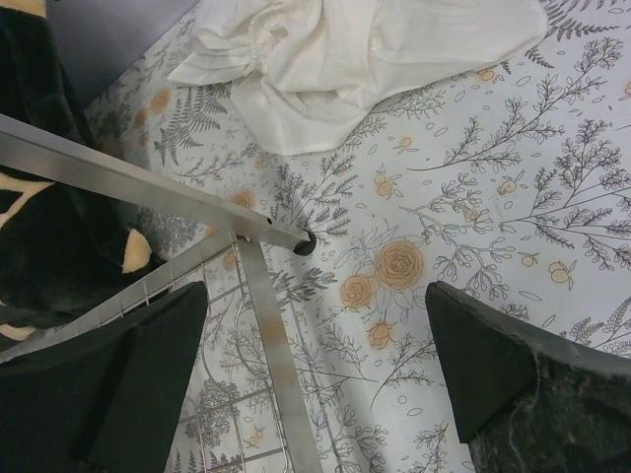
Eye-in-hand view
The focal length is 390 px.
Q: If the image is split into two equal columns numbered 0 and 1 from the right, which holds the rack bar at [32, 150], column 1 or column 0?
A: Column 1
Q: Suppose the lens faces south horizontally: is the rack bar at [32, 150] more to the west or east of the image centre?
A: East
